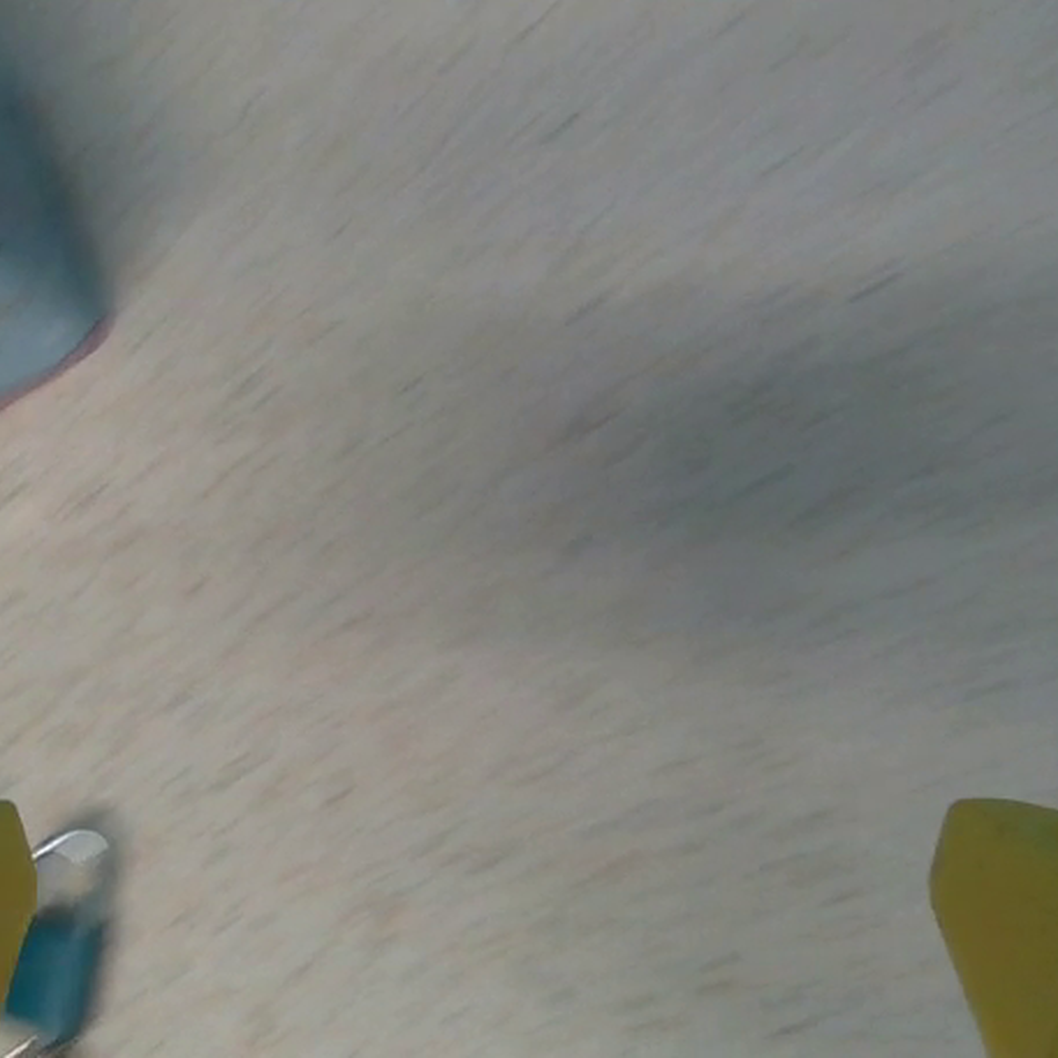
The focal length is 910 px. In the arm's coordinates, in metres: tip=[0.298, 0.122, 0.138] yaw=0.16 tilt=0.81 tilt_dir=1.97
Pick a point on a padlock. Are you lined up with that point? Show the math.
Padlock: pixel (54, 966)
Spot straight below the gripper: (613, 830)
Error right in the image ≈ -0.142 m
Error up in the image ≈ -0.033 m
Image right, in the arm's axes = (cos(yaw), sin(yaw)) = (cos(0.16), sin(0.16)) = (0.987, 0.159)
Image up, in the arm's axes = (-sin(yaw), cos(yaw)) = (-0.159, 0.987)
Move = error right * image right + error up * image up = -0.142 * (0.987, 0.159) + (-0.033) * (-0.159, 0.987) = (-0.135, -0.055) m
Target = tip + move = (0.298, 0.122) + (-0.135, -0.055) = (0.163, 0.067) m
Length of the move = sqrt((-0.135)^2 + (-0.055)^2) = 0.146 m
Lined up (within 0.02 m)? 0.146 >= 0.02, so no
